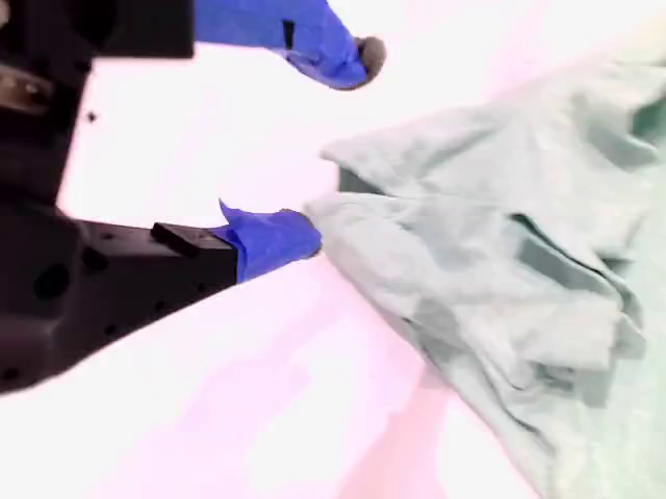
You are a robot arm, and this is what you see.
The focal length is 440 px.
Input: Point (517, 406) and point (416, 427): how much farther off is the second one?
Output: 27 mm
Input: Depth-wise, point (484, 26) or point (401, 351): which comes first?
Output: Point (401, 351)
Input: Please tell me the depth of point (492, 24) as seen from the camera.
Output: 262 mm
Input: Looking at this photo, what's the depth of point (364, 477)?
Output: 180 mm
Input: Checking: how far is point (399, 374) from my camera right now?
Output: 192 mm
Input: Estimate how far point (364, 477) lies from point (401, 351) in the physical scene.
Output: 55 mm
